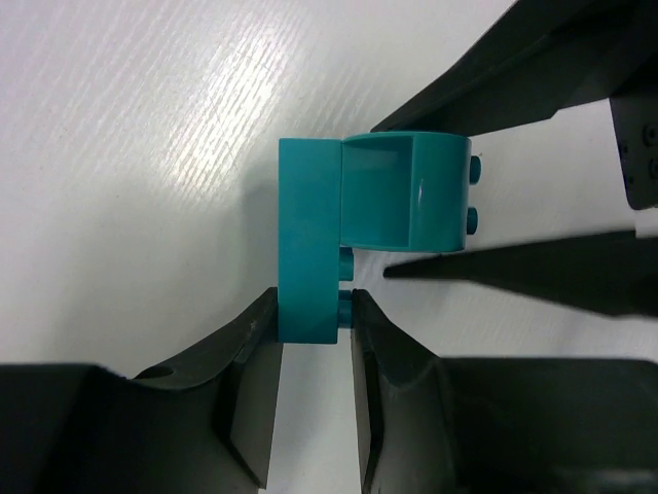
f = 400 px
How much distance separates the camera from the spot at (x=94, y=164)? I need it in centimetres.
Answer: 14.4
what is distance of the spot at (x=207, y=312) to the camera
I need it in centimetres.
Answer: 16.3
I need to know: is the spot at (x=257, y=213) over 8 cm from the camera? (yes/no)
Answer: yes
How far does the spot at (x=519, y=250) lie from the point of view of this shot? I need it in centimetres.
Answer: 9.9
